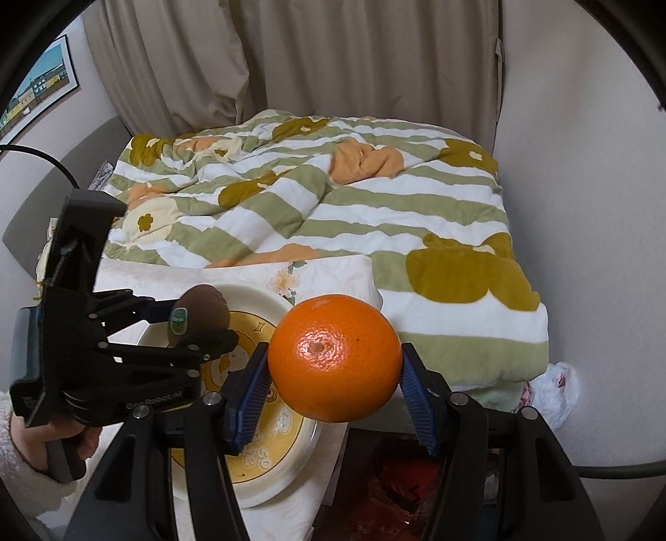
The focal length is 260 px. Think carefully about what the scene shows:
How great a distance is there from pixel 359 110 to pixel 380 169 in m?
0.63

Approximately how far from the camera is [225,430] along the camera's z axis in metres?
0.06

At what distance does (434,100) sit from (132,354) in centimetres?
132.5

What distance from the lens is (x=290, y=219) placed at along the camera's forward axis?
57.1 cm

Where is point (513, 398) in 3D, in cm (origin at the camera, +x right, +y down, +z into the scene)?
(35.3, 22.3, 36.9)

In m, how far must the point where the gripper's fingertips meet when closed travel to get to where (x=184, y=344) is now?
0.11

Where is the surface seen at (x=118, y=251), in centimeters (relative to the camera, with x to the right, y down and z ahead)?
(-75.4, -11.7, 65.7)

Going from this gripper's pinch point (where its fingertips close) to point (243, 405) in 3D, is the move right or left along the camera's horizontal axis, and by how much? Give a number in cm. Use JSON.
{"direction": "left", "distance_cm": 3.0}

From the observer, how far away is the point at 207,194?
0.69 metres

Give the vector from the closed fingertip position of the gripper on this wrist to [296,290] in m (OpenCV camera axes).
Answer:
(-0.039, -0.031, 0.129)

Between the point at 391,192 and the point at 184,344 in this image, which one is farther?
the point at 391,192

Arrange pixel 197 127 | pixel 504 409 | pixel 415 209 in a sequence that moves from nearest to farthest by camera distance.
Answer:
pixel 504 409, pixel 415 209, pixel 197 127

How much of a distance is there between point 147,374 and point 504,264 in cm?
43.8

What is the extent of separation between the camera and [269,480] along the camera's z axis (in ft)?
0.45

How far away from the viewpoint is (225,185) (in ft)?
2.24

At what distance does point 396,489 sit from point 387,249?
62.2cm

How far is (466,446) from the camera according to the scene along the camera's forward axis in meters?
0.05

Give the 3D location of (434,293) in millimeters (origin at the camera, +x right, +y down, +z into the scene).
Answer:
(147, 13, 352)

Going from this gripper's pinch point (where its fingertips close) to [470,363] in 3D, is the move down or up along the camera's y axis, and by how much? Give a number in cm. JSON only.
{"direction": "down", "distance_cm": 7.3}

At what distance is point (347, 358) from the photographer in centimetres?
9.0

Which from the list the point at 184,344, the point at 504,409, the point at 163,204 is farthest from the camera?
the point at 163,204

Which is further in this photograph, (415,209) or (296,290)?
(415,209)

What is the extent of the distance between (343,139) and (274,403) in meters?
0.81

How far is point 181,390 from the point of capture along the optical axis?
11.1 cm

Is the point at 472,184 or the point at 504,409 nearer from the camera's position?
the point at 504,409

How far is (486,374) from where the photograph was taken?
29.6 centimetres

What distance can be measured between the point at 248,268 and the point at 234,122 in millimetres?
1258
